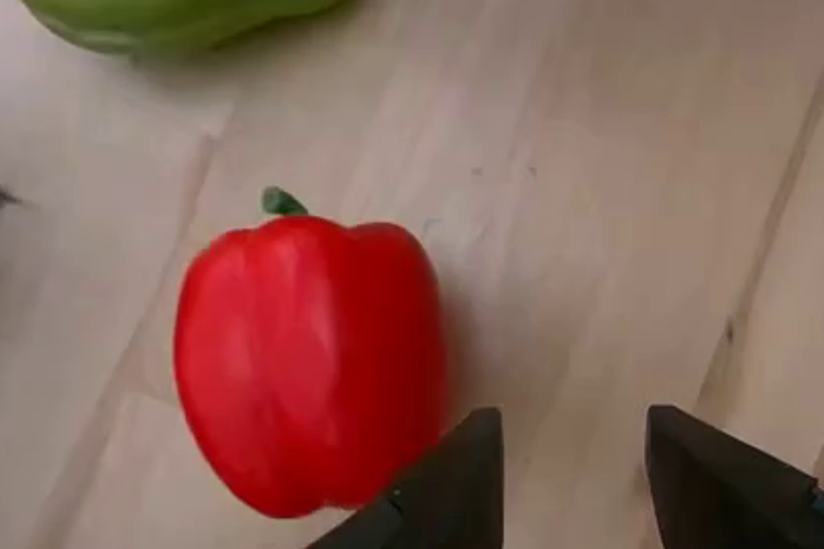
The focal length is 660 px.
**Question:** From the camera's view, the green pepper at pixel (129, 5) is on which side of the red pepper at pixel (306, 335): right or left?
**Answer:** left

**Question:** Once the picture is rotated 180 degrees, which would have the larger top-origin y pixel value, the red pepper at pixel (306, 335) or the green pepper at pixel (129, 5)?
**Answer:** the green pepper

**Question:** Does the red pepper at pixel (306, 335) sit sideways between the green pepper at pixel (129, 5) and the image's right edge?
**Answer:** yes

